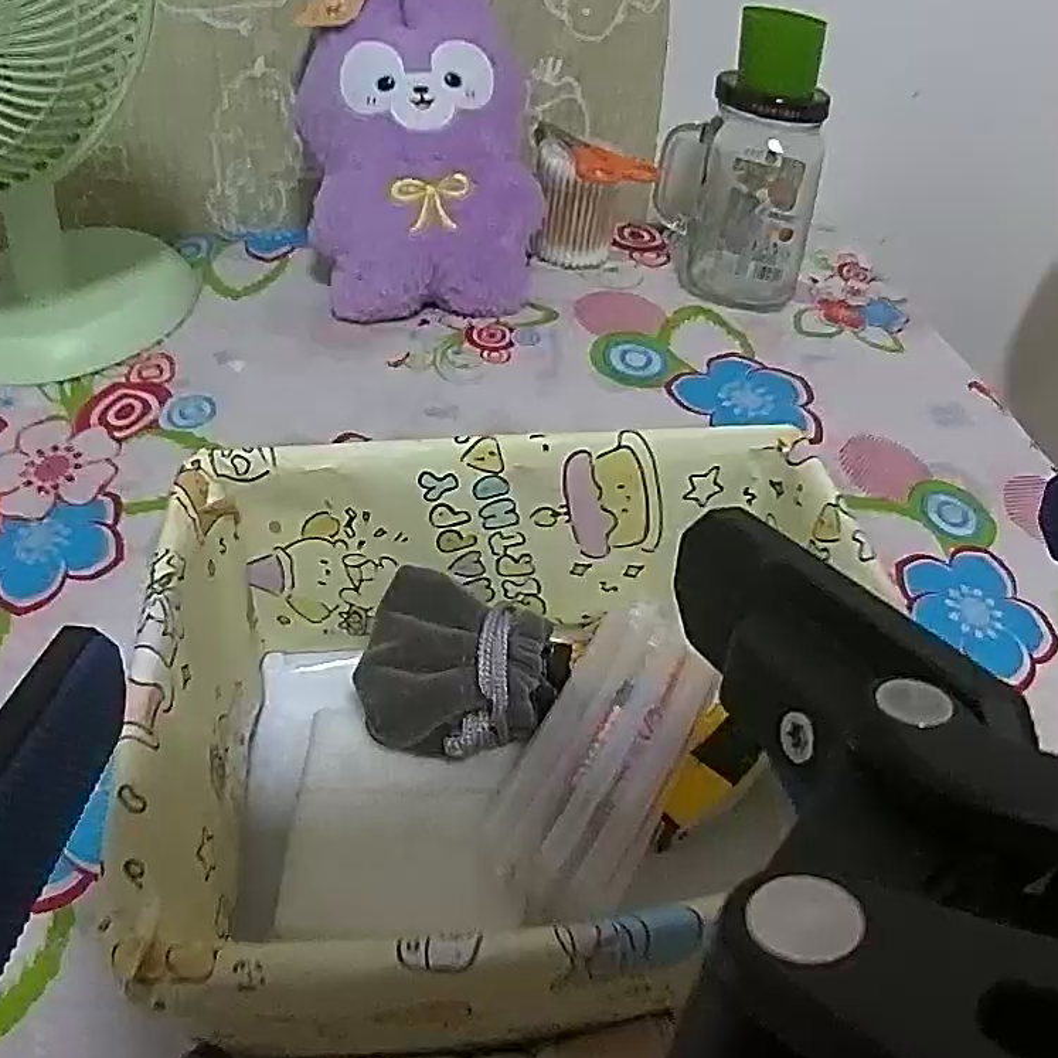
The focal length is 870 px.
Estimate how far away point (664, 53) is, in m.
0.576
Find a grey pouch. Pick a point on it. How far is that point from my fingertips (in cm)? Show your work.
Where the fingertips would meet: at (436, 626), depth ≈ 13.1 cm
Grey pouch: at (459, 672), depth ≈ 23.6 cm
Forward = object depth - fingertip depth = 23.6 - 13.1 = 10.5 cm
Right of the fingertips ≈ 0.6 cm
Down from the fingertips ≈ 4.1 cm
Straight-line distance = sqrt(forward^2 + right^2 + down^2) = sqrt(10.5^2 + 0.6^2 + 4.1^2) = 11.3 cm
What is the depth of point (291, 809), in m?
0.246
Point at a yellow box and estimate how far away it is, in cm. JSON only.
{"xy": [204, 955], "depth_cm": 13.2}
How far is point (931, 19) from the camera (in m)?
0.569
